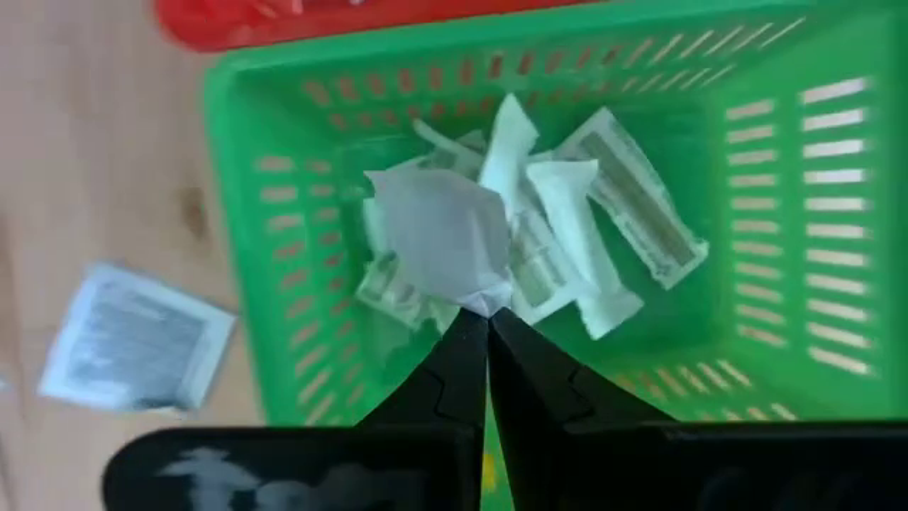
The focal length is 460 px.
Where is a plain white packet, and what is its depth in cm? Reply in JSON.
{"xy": [559, 178], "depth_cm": 13.9}
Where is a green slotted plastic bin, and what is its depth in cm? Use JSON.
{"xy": [748, 84], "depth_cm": 13.5}
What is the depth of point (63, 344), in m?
0.153
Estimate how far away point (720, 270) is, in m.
0.157
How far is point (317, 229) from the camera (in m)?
0.129
